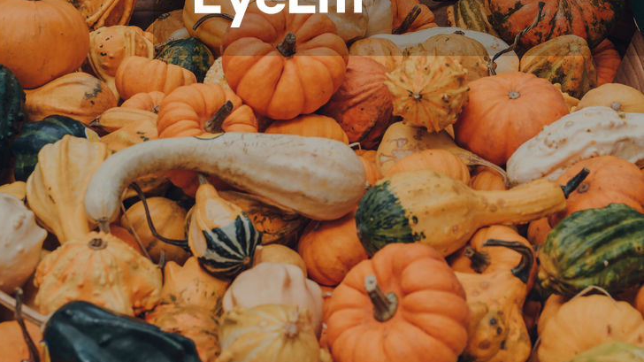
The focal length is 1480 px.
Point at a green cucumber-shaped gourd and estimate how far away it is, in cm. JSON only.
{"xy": [446, 211], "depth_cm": 108.6}
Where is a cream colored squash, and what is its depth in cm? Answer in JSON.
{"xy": [272, 356], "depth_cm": 98.1}
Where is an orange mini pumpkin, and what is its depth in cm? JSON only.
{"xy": [398, 319], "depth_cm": 101.0}
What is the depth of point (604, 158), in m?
1.160
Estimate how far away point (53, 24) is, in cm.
126.7
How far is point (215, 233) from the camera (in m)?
1.074
